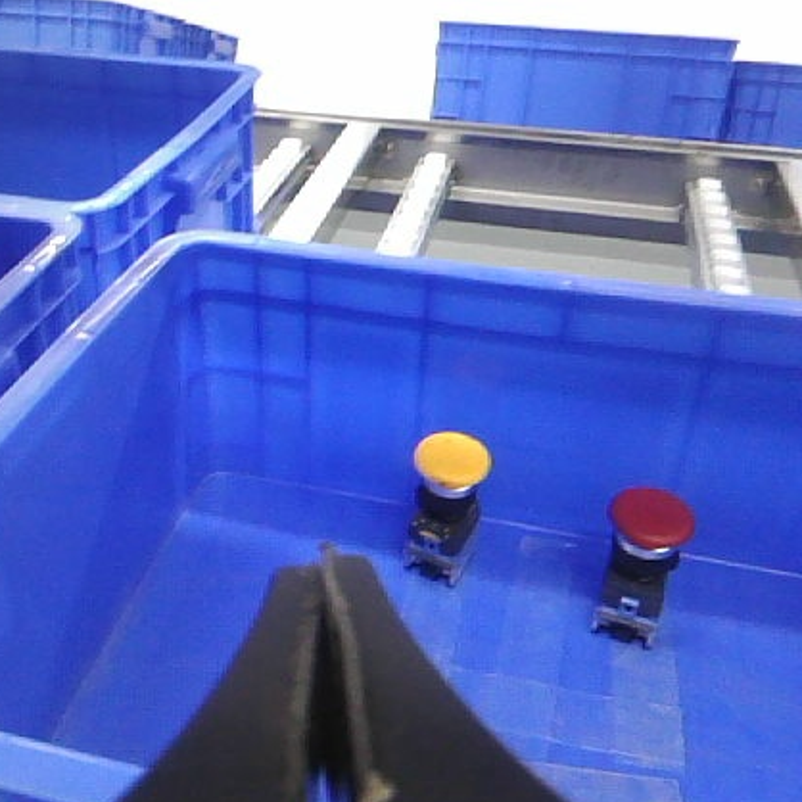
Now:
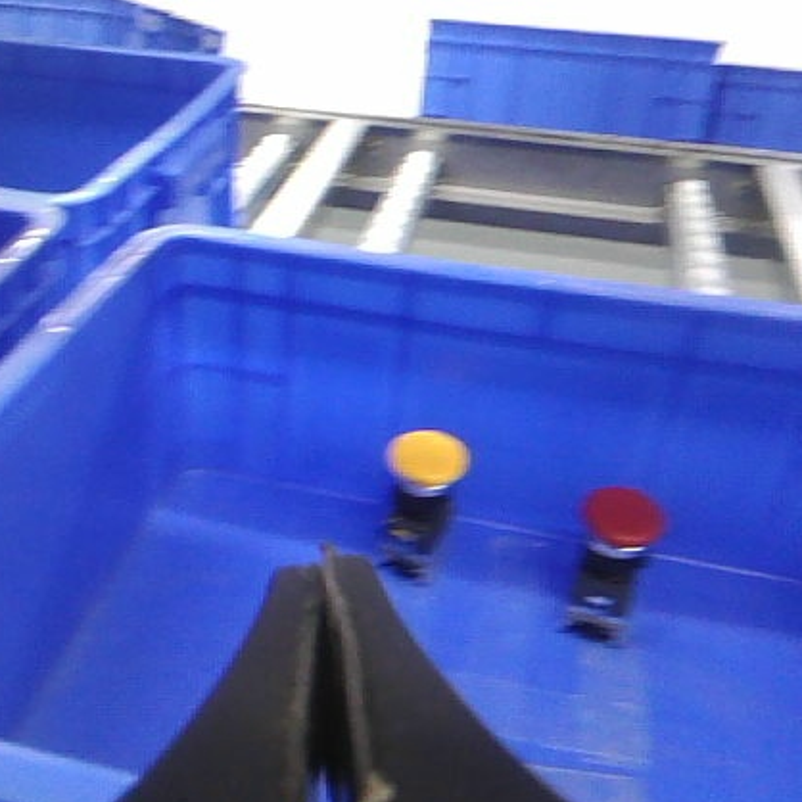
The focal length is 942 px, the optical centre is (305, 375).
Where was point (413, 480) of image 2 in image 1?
[438, 482]
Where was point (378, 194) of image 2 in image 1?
[394, 196]
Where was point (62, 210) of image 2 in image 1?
[81, 217]
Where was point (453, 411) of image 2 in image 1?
[477, 413]
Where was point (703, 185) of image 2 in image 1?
[722, 182]
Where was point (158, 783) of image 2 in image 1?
on the gripper
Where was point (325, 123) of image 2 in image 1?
[338, 127]
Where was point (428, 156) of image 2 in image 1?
[443, 157]
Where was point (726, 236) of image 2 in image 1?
[748, 234]
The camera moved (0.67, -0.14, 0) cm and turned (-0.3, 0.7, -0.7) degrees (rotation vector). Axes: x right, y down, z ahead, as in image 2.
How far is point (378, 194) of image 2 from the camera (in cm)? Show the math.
Same point in image 1: (394, 196)
Lens distortion: small
Corrected for the turn = (394, 196) rotated by (0.3, -0.7, 0.7) degrees = (385, 192)
Shift in x = 385 - 378 = 7 px, too small to triangulate
Depth by eye ≈ 109.8 cm
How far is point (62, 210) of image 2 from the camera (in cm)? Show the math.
Same point in image 1: (81, 217)
Lens distortion: small
Corrected for the turn = (81, 217) rotated by (0.3, -0.7, 0.7) degrees = (71, 209)
Shift in x = 71 - 62 = 9 px, too small to triangulate
Depth by eye ≈ 53.3 cm
